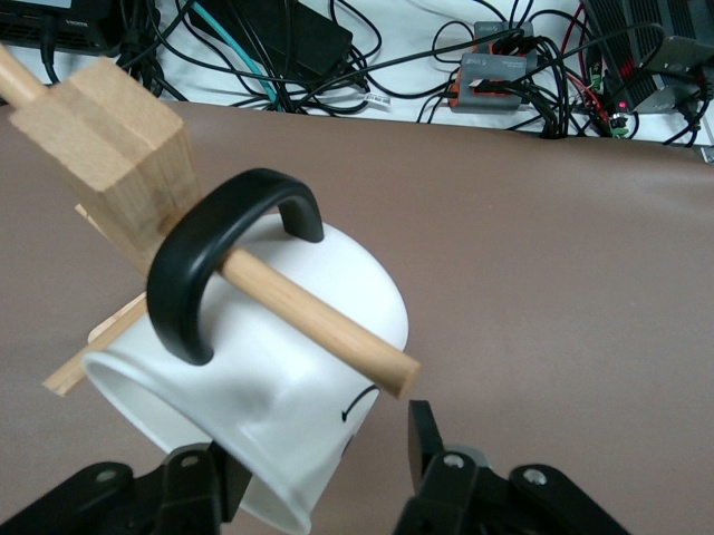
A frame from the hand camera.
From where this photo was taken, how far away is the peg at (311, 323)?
0.106 metres
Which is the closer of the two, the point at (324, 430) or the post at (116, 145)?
the post at (116, 145)
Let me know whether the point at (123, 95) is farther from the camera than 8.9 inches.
no
